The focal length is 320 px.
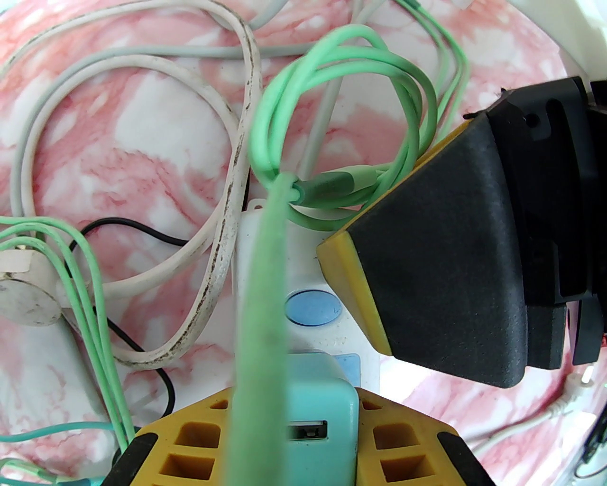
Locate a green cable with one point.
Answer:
[266,294]

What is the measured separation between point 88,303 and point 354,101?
0.501ft

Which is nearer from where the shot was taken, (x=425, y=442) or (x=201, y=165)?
(x=425, y=442)

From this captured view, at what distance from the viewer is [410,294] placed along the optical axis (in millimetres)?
64

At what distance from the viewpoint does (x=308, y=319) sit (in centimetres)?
10.6

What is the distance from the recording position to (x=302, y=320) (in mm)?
105

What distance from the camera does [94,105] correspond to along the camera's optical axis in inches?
4.99

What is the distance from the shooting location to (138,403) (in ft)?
0.383

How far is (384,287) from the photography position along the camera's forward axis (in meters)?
0.067

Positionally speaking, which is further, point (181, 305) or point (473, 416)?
point (473, 416)

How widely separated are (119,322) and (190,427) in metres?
0.073

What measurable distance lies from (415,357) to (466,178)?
45 mm

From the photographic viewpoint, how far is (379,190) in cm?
11.0

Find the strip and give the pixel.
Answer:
(308, 280)

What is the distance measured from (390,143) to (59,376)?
0.204m

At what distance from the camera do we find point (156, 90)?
0.438 ft

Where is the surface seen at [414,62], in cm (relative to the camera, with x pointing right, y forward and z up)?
(7.5, 16.5, 11.3)

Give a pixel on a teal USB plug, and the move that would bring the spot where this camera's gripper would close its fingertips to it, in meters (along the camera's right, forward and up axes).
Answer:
(326, 404), offset (0.011, -0.036, 0.015)

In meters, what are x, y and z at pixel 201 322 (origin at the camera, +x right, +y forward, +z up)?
(-0.036, 0.118, -0.030)
